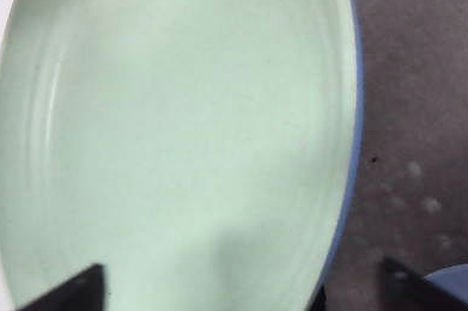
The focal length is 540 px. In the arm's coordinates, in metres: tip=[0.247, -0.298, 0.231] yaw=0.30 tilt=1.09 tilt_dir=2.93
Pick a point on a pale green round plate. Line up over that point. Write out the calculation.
Pale green round plate: pixel (177, 111)
Going straight down, the gripper lands at: (284, 276)
Gap right in the image ~ -0.056 m
Gap up in the image ~ 0.052 m
Image right, in the arm's axes = (cos(yaw), sin(yaw)) = (cos(0.30), sin(0.30)) = (0.955, 0.296)
Image up, in the arm's axes = (-sin(yaw), cos(yaw)) = (-0.296, 0.955)
Move = gap right * image right + gap up * image up = -0.056 * (0.955, 0.296) + 0.052 * (-0.296, 0.955) = (-0.069, 0.033) m
Goal = tip + move = (0.247, -0.298) + (-0.069, 0.033) = (0.178, -0.265) m
Length of the move = sqrt((-0.069)**2 + 0.033**2) = 0.076 m
Lined up to begin with (within 0.02 m)? 0.076 >= 0.02, so no
